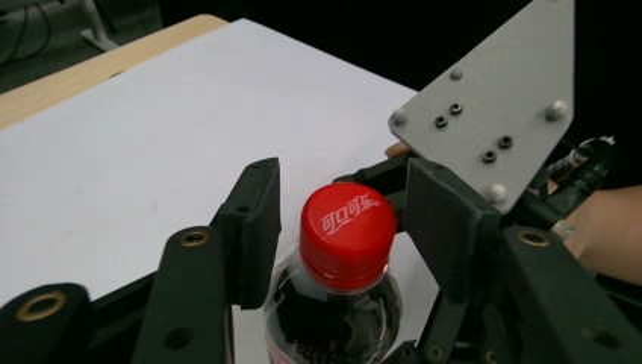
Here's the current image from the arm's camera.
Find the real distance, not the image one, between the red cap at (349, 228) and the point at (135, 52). 0.564 m
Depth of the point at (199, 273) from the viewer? 0.062 m
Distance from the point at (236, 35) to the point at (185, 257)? 0.587 m
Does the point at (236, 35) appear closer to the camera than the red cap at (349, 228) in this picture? no
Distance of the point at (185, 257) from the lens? 0.066 m
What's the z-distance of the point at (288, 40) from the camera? 0.587 m
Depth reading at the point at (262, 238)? 0.085 m
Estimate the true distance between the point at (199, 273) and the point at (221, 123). 0.389 m
